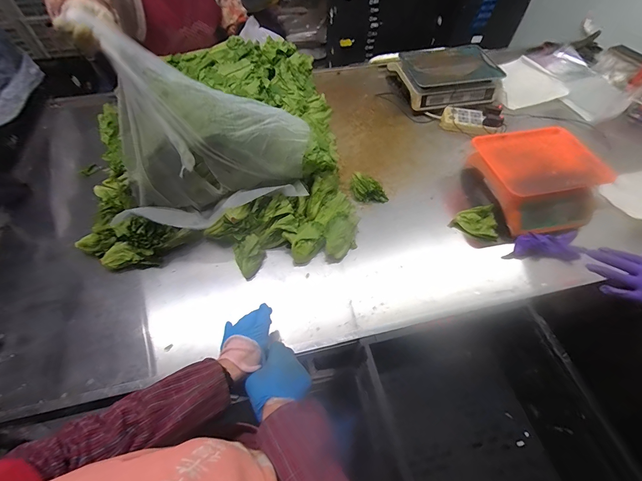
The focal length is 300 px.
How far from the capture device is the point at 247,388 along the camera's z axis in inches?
18.01

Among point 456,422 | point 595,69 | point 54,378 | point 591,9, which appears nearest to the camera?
point 54,378

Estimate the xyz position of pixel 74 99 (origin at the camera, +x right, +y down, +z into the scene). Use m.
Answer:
(-0.950, -0.542, 1.175)

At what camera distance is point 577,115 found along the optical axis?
114.5cm

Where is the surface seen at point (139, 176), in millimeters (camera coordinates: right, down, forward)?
(-409, -144, 687)

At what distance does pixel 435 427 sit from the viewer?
72.2 centimetres

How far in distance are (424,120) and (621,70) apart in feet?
2.812

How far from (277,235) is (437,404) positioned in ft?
1.870

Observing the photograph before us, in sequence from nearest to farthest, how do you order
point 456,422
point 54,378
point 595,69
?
1. point 54,378
2. point 456,422
3. point 595,69

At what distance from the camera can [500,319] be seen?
0.731 m

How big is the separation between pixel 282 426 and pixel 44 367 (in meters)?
0.576

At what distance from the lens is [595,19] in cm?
139.2

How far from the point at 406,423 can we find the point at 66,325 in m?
0.821

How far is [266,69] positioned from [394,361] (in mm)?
851

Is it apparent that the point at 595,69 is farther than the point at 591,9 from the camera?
No

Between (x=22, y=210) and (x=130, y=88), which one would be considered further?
(x=22, y=210)

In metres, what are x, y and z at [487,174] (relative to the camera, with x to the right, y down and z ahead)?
(0.480, -0.191, 0.878)

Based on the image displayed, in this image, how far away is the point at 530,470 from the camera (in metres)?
0.664

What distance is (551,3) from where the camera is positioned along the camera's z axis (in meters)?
1.537

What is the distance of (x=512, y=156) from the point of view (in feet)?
2.715

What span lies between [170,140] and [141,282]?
35.1cm

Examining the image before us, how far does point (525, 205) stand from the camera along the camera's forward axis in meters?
0.770
